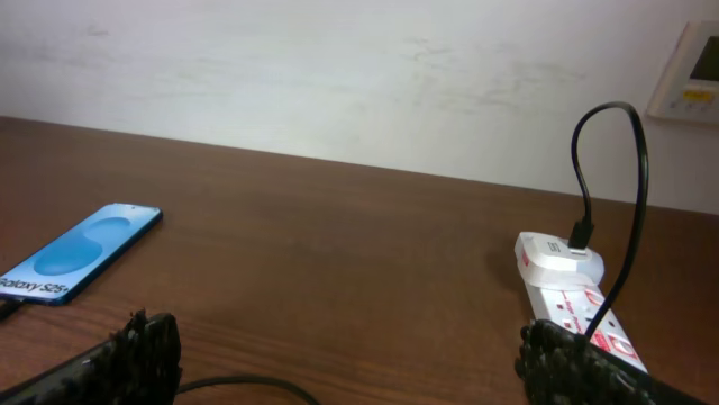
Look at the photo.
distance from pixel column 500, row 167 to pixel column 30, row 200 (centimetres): 67.1
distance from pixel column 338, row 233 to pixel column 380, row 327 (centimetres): 15.2
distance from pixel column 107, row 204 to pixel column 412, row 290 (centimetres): 40.0
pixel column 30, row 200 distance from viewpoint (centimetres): 46.0
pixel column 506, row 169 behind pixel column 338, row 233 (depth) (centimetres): 15.4
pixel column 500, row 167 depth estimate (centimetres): 60.2
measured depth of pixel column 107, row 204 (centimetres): 46.6
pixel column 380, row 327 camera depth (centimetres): 32.1
